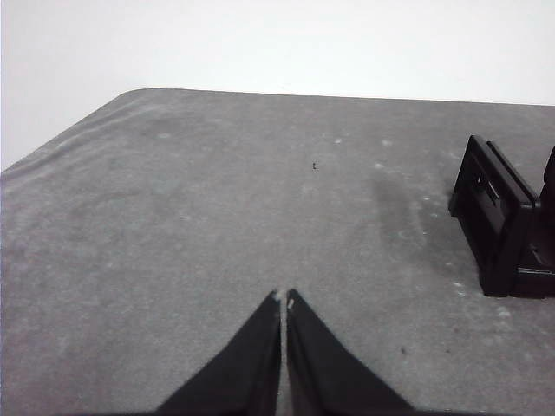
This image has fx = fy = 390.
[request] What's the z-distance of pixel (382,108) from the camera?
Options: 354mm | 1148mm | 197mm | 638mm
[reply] 638mm
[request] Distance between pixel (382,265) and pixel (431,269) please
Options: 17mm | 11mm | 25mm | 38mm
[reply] 38mm
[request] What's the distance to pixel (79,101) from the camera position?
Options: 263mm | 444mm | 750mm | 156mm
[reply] 750mm
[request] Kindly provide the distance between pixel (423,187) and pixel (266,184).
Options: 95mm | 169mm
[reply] 169mm
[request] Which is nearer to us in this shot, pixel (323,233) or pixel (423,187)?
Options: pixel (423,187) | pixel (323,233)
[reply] pixel (323,233)
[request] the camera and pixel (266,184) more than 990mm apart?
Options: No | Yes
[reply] No
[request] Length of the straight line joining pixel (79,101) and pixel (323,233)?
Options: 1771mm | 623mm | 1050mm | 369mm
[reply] 623mm
